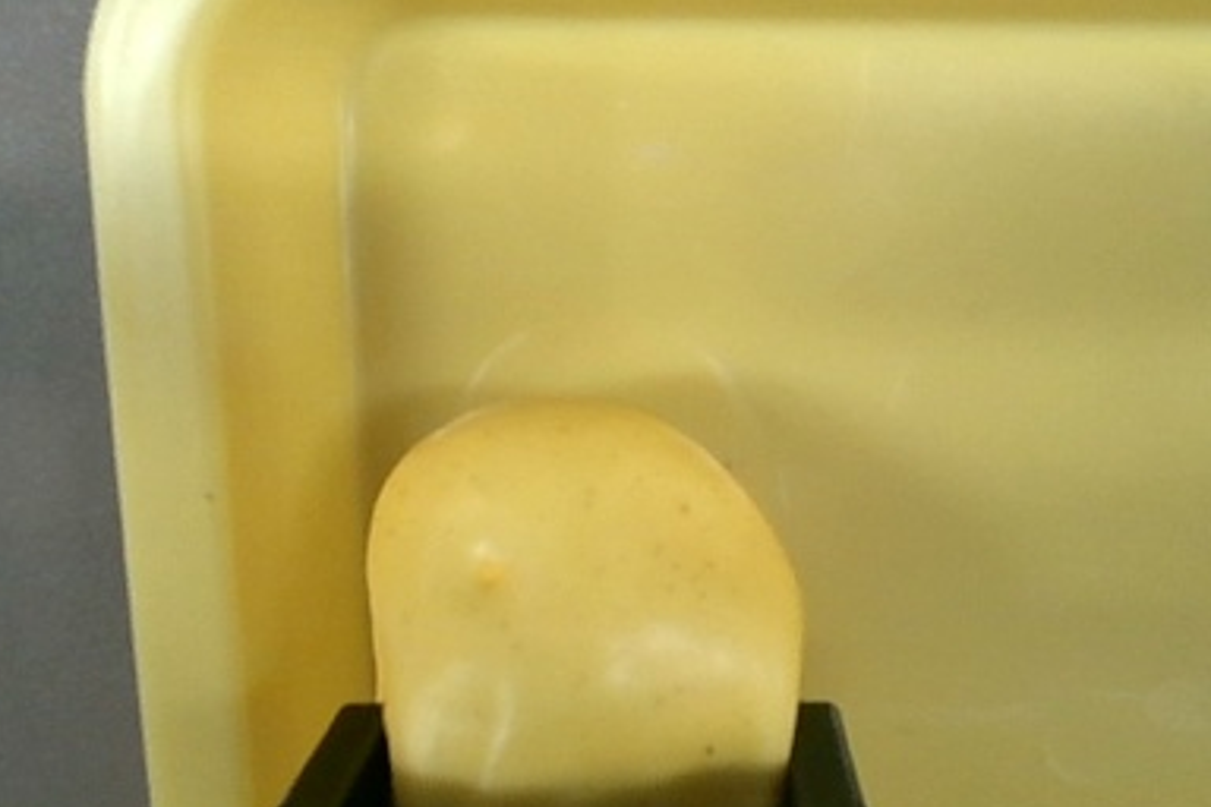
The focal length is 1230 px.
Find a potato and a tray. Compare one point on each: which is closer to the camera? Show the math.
Potato: at (581, 591), depth ≈ 12.8 cm
Tray: at (1121, 197), depth ≈ 17.4 cm
Compare the depths: 12.8 < 17.4
Answer: potato
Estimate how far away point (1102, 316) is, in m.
0.18
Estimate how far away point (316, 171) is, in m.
0.18
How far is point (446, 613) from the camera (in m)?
0.13
